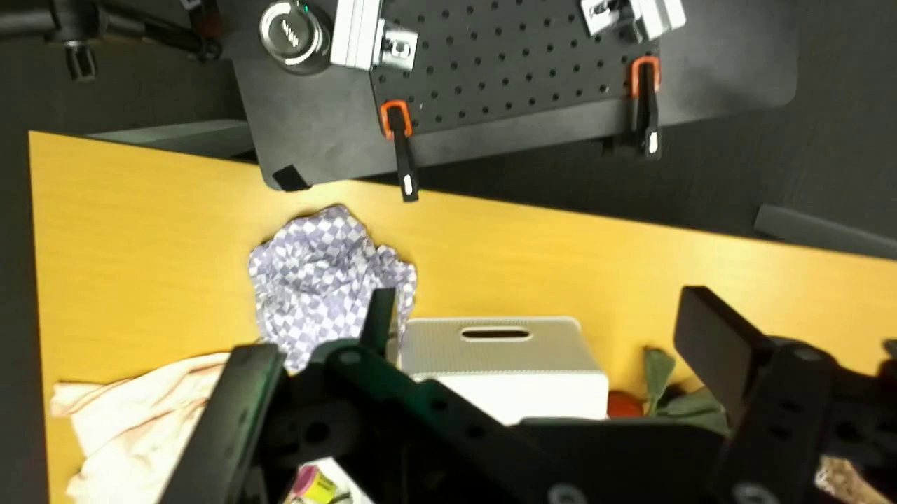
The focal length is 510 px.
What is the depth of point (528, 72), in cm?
53.0
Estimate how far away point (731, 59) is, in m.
0.540
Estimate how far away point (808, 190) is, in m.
1.551
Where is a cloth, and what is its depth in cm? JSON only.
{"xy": [319, 268], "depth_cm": 68.4}
